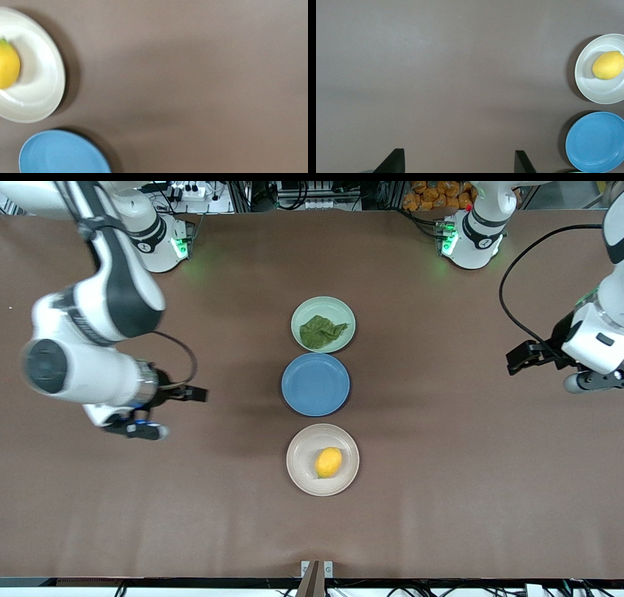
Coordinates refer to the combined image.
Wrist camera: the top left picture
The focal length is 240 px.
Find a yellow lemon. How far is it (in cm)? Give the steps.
Position in the image: (0, 64)
Opposite edges: (2, 39), (2, 89)
Size in pixels = 89 - 39 = 50 px
Actual size ≈ 8.4 cm
Distance = focal length × actual size / size in pixels = 240 × 8.4 / 50 = 40.3 cm
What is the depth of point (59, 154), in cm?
48.8
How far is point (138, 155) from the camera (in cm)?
47.5
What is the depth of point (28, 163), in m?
0.491
